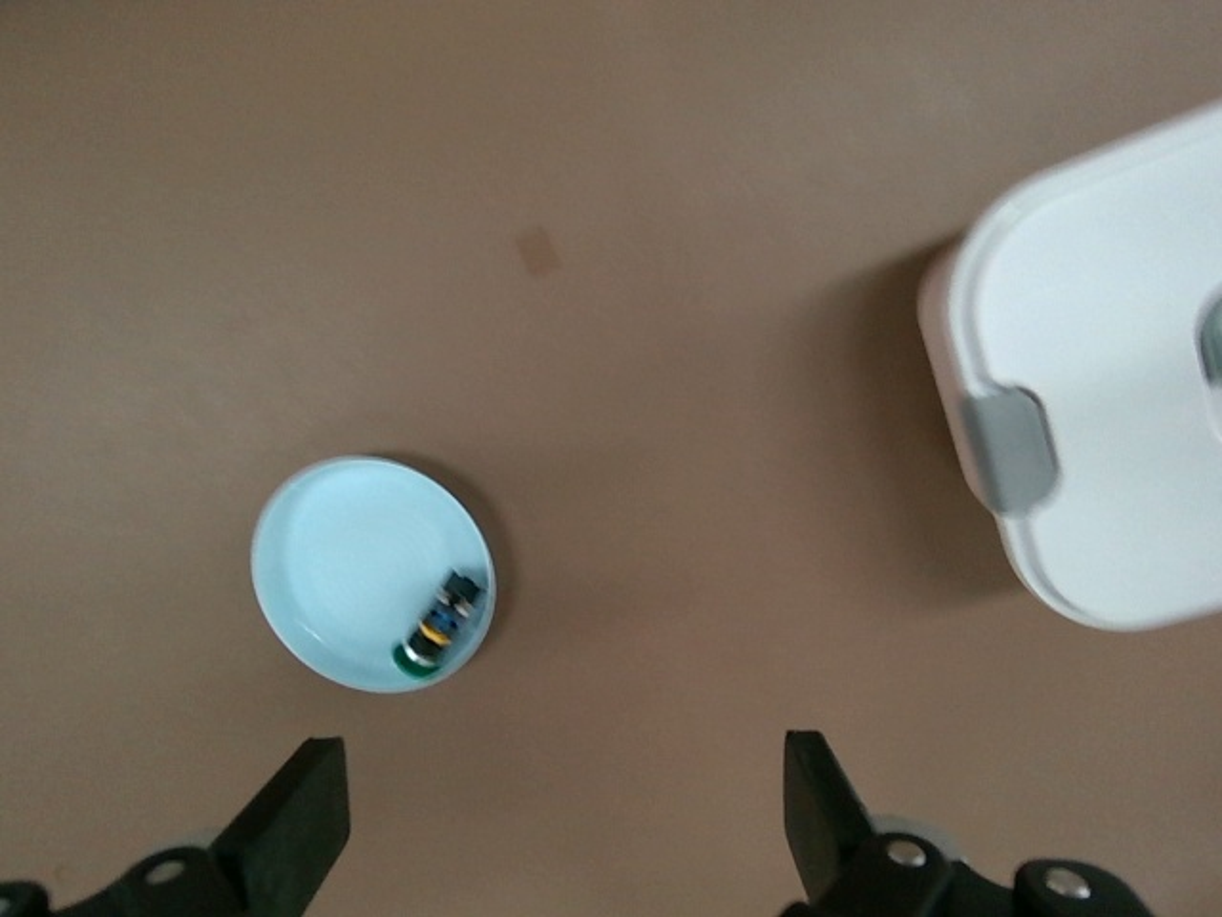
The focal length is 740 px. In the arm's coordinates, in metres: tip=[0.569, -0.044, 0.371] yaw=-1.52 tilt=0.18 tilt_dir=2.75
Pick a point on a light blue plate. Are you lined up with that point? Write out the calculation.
Light blue plate: pixel (358, 535)
Where the gripper would land: (642, 422)
Error right in the picture ≈ -0.217 m
Error up in the picture ≈ -0.085 m
Picture right, in the arm's axes = (cos(yaw), sin(yaw)) = (cos(-1.52), sin(-1.52)) = (0.051, -0.999)
Picture up, in the arm's axes = (-sin(yaw), cos(yaw)) = (0.999, 0.051)
Move = error right × picture right + error up × picture up = -0.217 × (0.051, -0.999) + (-0.085) × (0.999, 0.051) = (-0.096, 0.212) m
New position = tip + move = (0.569, -0.044) + (-0.096, 0.212) = (0.473, 0.168) m
Distance to move = √((-0.096)² + 0.212²) = 0.233 m
Lined up (within 0.02 m)? 0.233 ≥ 0.02, so no
